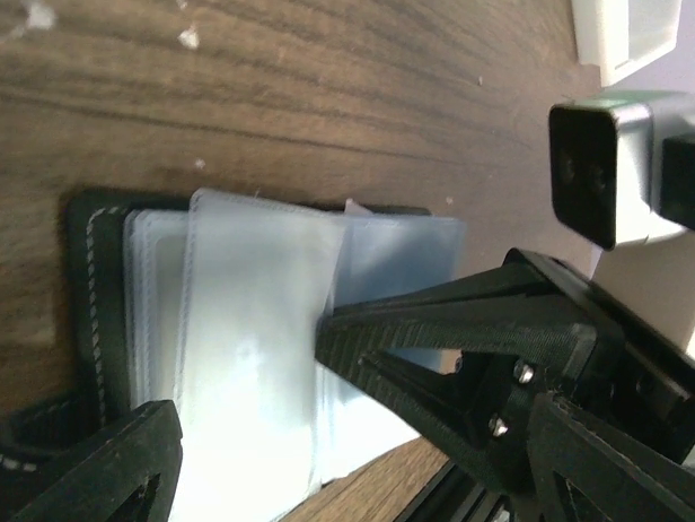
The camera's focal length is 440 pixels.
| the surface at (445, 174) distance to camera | 0.229 metres |
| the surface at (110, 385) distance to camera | 0.096 metres |
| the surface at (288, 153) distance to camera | 0.140 metres |
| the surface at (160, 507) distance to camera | 0.085 metres |
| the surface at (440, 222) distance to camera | 0.193 metres |
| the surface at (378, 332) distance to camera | 0.137 metres |
